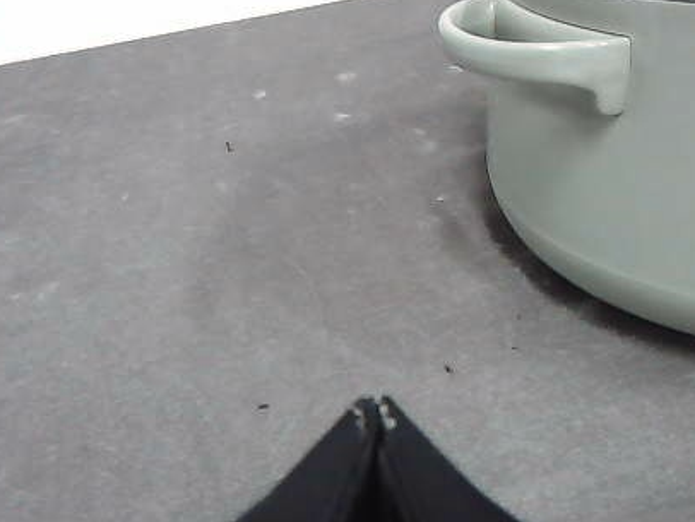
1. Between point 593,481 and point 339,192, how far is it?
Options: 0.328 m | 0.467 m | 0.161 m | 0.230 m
0.230 m
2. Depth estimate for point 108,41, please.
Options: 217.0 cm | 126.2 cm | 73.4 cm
73.4 cm
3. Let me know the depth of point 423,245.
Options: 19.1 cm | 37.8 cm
37.8 cm
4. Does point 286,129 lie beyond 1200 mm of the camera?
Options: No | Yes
No
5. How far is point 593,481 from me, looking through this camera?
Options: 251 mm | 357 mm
251 mm
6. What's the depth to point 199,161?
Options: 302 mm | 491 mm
491 mm
